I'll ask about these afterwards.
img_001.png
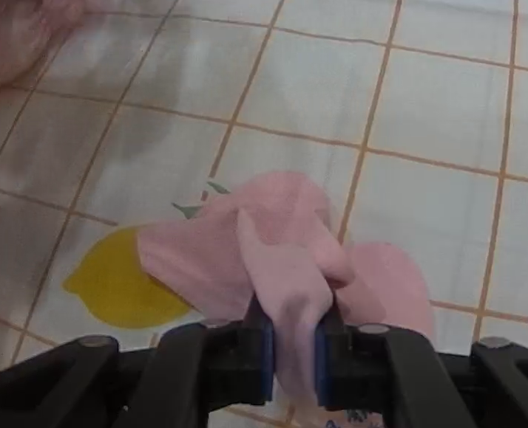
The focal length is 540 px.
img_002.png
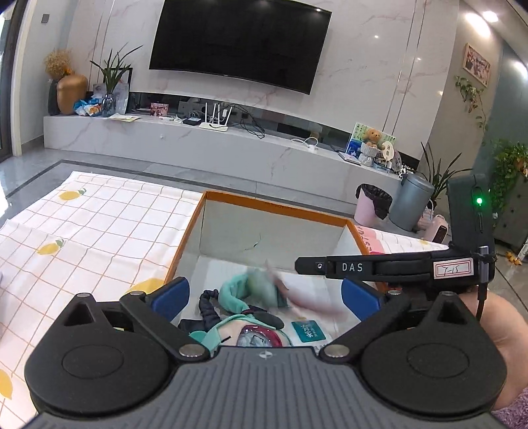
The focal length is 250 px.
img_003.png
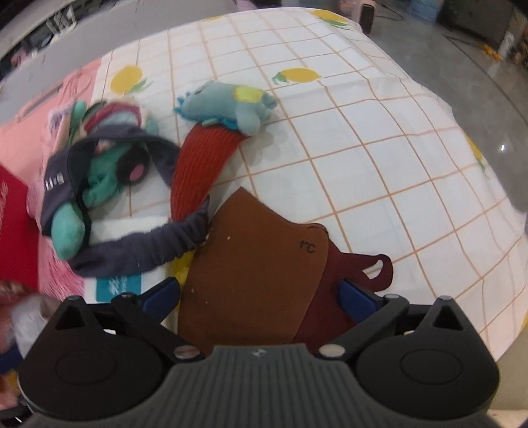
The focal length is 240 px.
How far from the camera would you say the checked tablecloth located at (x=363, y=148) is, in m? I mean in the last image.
Roughly 0.186 m.
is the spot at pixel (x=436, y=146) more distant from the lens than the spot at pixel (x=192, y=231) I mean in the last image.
yes
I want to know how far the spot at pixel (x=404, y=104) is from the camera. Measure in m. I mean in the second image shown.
It's 1.629 m away.
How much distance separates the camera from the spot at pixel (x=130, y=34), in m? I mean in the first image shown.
Depth: 0.230 m.
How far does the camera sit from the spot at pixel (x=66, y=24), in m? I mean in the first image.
Depth: 0.240 m.
